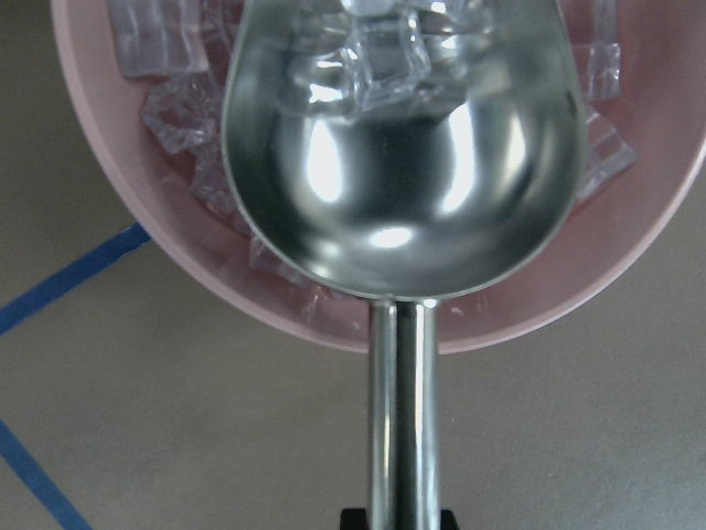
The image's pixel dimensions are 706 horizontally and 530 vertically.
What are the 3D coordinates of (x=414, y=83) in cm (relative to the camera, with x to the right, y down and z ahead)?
(1.6, -4.8, 13.7)

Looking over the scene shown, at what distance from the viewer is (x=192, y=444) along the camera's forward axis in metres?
0.243

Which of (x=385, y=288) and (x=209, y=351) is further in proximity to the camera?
(x=209, y=351)

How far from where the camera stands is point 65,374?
23.0cm

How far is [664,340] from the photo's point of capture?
27.7 centimetres

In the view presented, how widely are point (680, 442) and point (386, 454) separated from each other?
254 millimetres

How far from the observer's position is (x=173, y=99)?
0.553ft

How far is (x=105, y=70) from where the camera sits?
0.149m

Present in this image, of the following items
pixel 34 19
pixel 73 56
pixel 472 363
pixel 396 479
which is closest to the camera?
pixel 396 479

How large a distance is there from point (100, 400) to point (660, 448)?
294 mm

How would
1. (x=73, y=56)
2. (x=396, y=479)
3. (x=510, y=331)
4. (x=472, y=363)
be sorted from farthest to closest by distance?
(x=472, y=363), (x=510, y=331), (x=73, y=56), (x=396, y=479)

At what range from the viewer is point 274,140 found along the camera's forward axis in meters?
0.137

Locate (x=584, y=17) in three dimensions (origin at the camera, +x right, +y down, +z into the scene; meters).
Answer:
(0.084, -0.090, 0.187)

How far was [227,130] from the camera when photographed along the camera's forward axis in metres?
0.133

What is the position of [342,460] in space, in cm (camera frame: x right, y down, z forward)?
(-0.6, 9.9, 25.5)

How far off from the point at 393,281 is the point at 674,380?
23.7cm

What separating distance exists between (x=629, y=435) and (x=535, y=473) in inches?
2.26

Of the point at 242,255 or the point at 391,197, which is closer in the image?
the point at 391,197

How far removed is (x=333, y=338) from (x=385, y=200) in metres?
0.043

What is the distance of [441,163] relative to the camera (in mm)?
138

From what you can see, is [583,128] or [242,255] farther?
[242,255]

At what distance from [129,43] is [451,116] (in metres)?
0.100

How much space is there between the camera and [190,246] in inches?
5.79
